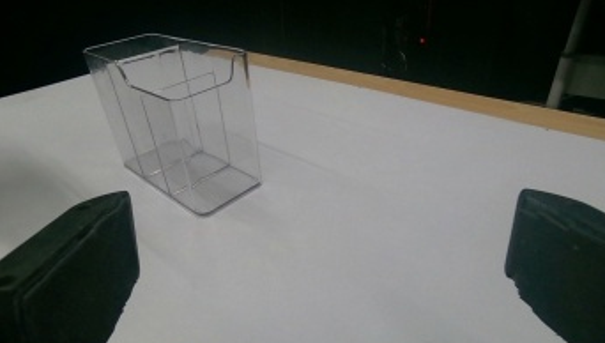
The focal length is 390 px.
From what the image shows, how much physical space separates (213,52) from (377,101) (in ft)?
0.70

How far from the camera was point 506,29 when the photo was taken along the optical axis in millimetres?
1502

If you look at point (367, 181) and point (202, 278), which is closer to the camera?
point (202, 278)

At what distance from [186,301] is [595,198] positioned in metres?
0.27

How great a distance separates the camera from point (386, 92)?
45.0 cm

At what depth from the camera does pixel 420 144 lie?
0.34m

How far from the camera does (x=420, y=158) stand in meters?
0.32

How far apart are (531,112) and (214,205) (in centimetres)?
34.8

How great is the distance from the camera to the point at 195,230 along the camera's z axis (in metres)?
0.25

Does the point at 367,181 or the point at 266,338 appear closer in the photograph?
the point at 266,338

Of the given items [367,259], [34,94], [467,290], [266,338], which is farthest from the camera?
[34,94]

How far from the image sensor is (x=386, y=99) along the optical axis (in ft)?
1.42

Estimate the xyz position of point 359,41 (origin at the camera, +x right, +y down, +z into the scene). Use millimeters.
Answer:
(253, -577, 1727)

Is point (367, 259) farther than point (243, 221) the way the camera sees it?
No

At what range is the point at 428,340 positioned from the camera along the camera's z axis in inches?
7.03

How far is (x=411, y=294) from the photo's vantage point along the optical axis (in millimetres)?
202

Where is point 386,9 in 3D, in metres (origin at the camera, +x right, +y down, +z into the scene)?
(0.365, -0.706, 1.703)

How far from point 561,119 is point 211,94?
0.35 metres

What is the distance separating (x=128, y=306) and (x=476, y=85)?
5.766 feet

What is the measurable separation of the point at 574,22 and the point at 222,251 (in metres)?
1.61

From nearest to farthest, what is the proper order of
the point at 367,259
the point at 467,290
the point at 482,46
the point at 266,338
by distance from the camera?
the point at 266,338, the point at 467,290, the point at 367,259, the point at 482,46

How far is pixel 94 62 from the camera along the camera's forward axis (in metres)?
0.27

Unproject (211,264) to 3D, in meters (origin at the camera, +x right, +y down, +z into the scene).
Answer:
(-0.054, 0.055, 0.226)
